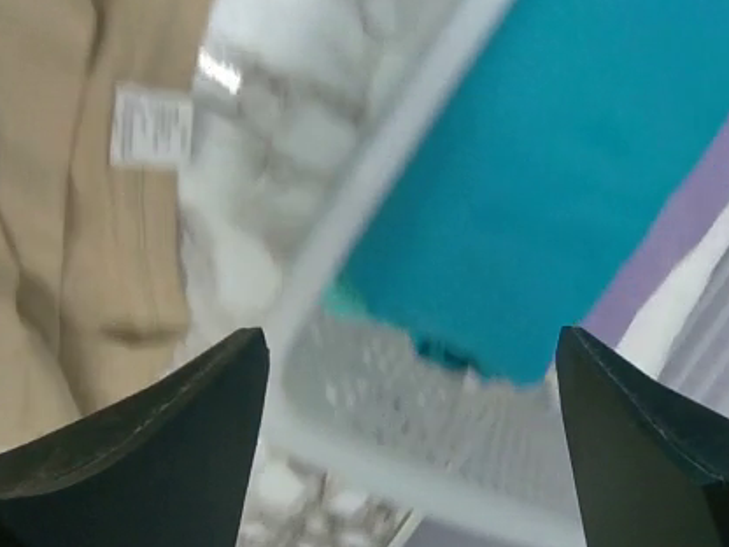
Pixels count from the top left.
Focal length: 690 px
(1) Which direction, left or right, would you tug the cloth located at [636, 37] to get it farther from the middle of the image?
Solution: Right.
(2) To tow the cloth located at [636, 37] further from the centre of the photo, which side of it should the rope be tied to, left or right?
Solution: Right.
